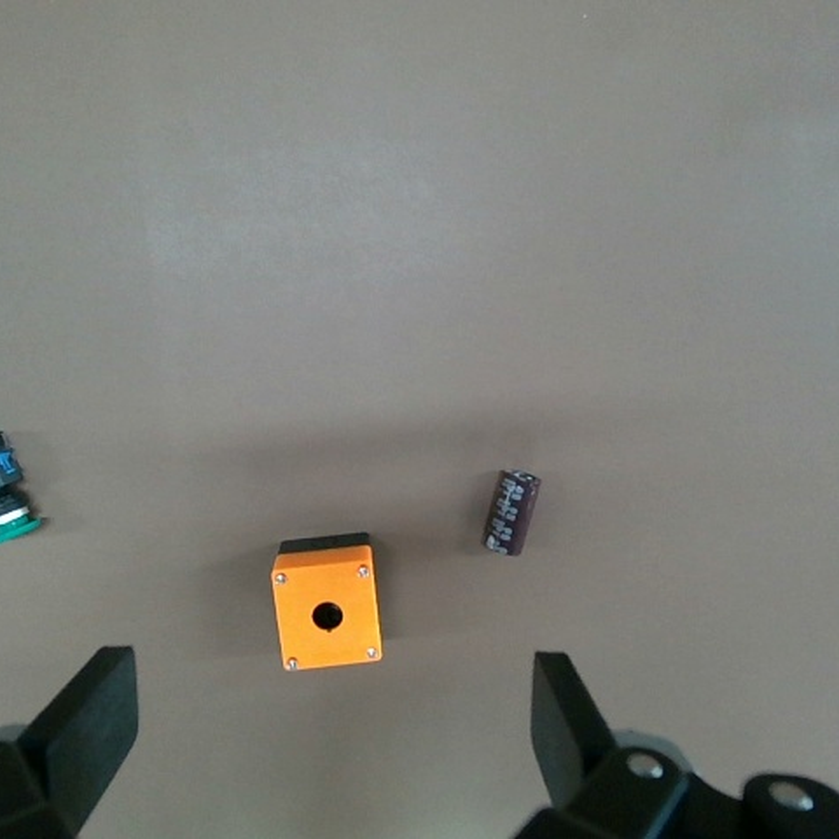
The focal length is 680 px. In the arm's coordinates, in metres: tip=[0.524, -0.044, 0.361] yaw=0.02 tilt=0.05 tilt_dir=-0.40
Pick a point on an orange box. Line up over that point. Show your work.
Orange box: at (324, 586)
Going straight down, the gripper lands at: (346, 435)
Offset right in the picture ~ -0.017 m
Offset up in the picture ~ -0.099 m
Picture right, in the arm's axes = (cos(yaw), sin(yaw)) = (cos(0.02), sin(0.02)) = (1.000, 0.020)
Picture up, in the arm's axes = (-sin(yaw), cos(yaw)) = (-0.020, 1.000)
Move = offset right * picture right + offset up * picture up = -0.017 * (1.000, 0.020) + (-0.099) * (-0.020, 1.000) = (-0.015, -0.099) m
Target = tip + move = (0.524, -0.044) + (-0.015, -0.099) = (0.509, -0.143) m
Distance to move = sqrt((-0.015)**2 + (-0.099)**2) = 0.100 m
Lined up already (within 0.02 m)? 0.100 >= 0.02, so no
